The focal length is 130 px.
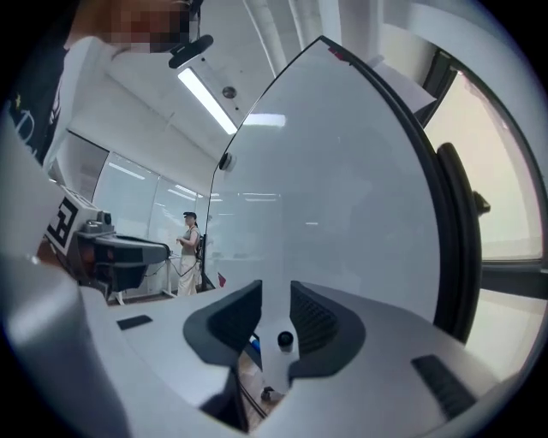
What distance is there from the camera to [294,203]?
0.742 ft

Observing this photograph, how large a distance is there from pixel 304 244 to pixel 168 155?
3.319 m

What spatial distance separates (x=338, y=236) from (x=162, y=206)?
3.147 m

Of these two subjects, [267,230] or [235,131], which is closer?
[267,230]

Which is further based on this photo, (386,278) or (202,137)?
(202,137)

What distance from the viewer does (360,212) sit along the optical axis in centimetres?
13.5

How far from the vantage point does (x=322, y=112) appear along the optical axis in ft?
0.625

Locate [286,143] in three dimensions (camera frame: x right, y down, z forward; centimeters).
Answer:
(2.4, -17.2, 26.7)

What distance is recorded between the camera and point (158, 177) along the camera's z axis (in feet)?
6.716

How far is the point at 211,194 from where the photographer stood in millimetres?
995

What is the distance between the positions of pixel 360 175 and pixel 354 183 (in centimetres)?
1.3

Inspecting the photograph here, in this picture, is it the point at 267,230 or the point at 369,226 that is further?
the point at 267,230

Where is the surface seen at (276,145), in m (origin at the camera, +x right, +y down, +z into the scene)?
(0.001, -0.188, 0.301)

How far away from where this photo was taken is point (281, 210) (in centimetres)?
25.4

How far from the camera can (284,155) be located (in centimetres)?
26.7

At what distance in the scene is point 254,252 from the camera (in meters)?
0.320

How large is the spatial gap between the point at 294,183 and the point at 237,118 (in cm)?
279.1

